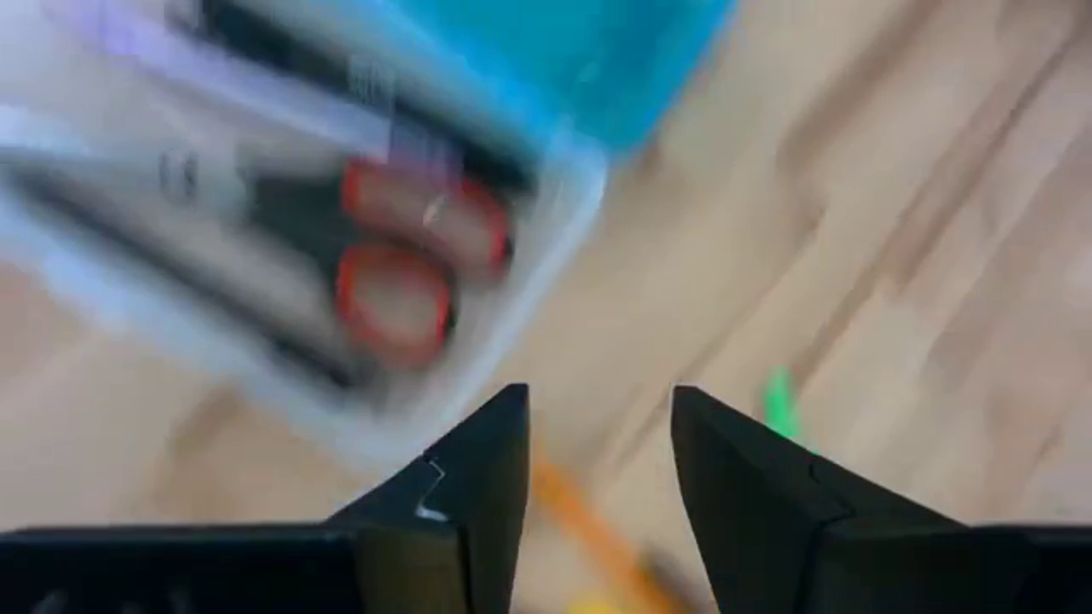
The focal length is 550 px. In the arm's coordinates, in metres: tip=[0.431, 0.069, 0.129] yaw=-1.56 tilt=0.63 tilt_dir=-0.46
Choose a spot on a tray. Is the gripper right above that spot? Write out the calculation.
Tray: at (458, 379)
Where the gripper would land: (482, 418)
Offset right in the picture ≈ -0.011 m
Offset up in the picture ≈ 0.015 m
Picture right, in the arm's axes = (cos(yaw), sin(yaw)) = (cos(-1.56), sin(-1.56)) = (0.011, -1.000)
Picture up, in the arm's axes = (-sin(yaw), cos(yaw)) = (1.000, 0.011)
Move = offset right × picture right + offset up × picture up = -0.011 × (0.011, -1.000) + 0.015 × (1.000, 0.011) = (0.015, 0.011) m
Target = tip + move = (0.431, 0.069) + (0.015, 0.011) = (0.446, 0.080) m
Distance to move = √(0.015² + 0.011²) = 0.019 m
Lined up (within 0.02 m)? 0.019 < 0.02, so yes
